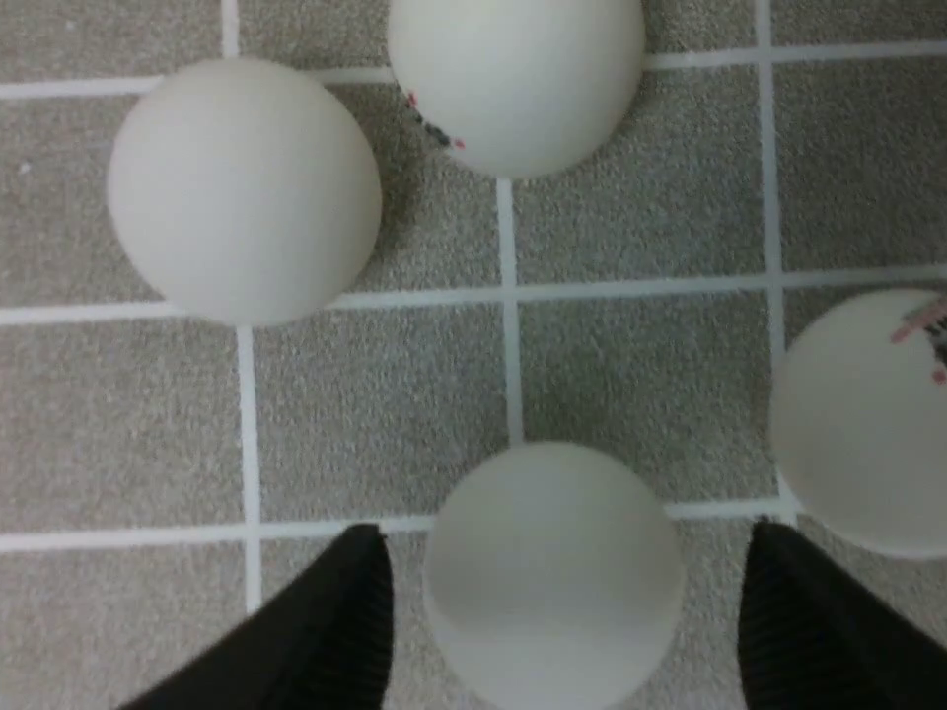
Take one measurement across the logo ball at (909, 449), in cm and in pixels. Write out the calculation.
True size ≈ 3.9 cm
Endpoints: (909, 288), (909, 559)
Size in pixels = 559 - 288 = 271 px
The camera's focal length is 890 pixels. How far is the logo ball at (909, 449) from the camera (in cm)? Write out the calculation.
Distance = focal length × true size / size in pixels = 890 × 3.9 / 271 = 12.8 cm
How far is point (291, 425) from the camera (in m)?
0.158
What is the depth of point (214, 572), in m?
0.158
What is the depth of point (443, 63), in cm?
12.6
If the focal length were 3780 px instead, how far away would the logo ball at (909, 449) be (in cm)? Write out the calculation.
Distance = focal length × true size / size in pixels = 3780 × 3.9 / 271 = 54.4 cm
